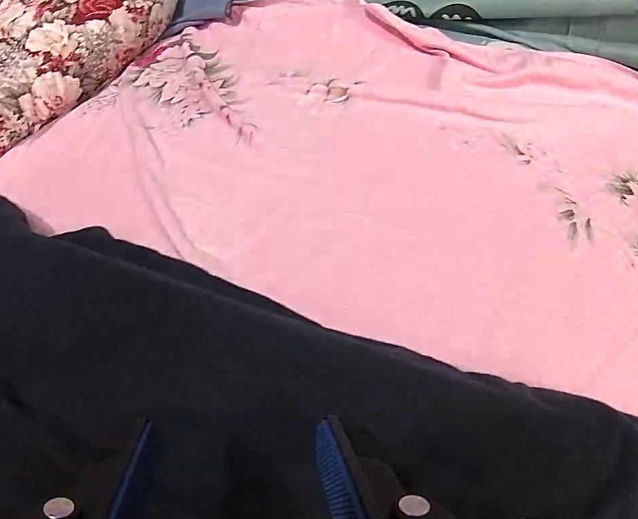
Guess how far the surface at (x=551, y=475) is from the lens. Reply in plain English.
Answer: It's 138 mm away.
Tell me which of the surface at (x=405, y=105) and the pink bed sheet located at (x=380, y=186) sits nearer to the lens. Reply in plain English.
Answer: The pink bed sheet located at (x=380, y=186) is closer.
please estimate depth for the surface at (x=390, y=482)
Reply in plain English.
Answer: Around 85 mm.
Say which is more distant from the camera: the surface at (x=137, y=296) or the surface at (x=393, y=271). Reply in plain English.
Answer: The surface at (x=393, y=271) is further away.
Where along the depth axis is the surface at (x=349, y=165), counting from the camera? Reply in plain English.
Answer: It's roughly 307 mm from the lens.
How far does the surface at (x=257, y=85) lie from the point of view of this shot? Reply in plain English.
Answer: About 413 mm from the camera.
